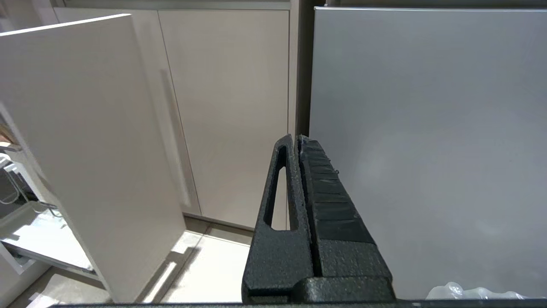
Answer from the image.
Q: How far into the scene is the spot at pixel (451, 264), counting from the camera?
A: The camera is 67.2 centimetres from the spot at pixel (451, 264).
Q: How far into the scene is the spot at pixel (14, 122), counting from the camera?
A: The camera is 39.7 centimetres from the spot at pixel (14, 122).
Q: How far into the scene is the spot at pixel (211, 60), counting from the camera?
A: The camera is 66.0 centimetres from the spot at pixel (211, 60).
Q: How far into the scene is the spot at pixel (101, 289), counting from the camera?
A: The camera is 87.5 centimetres from the spot at pixel (101, 289).
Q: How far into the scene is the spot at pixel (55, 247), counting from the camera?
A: The camera is 78.2 centimetres from the spot at pixel (55, 247).
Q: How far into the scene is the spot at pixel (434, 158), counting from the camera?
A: The camera is 54.2 centimetres from the spot at pixel (434, 158).
